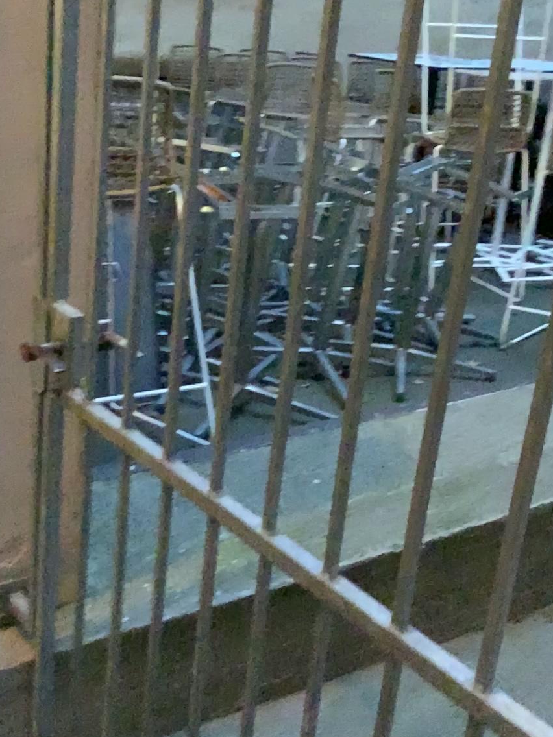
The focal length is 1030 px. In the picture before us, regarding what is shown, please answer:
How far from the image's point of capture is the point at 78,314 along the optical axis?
1801mm

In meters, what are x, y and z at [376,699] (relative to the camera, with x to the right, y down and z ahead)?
(0.12, 0.41, 1.28)

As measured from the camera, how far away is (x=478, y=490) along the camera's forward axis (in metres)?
2.98

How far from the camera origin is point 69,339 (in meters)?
1.85

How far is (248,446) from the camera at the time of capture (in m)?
3.08

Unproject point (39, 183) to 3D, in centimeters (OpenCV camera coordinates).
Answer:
(-44, -34, 189)

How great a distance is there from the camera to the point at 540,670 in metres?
2.68

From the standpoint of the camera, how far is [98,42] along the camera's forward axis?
1700 mm

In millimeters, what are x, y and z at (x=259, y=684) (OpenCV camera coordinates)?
(-39, 695, 2255)

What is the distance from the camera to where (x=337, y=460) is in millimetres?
1206

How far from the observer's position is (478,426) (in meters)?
3.41

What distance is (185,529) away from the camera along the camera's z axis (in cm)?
238
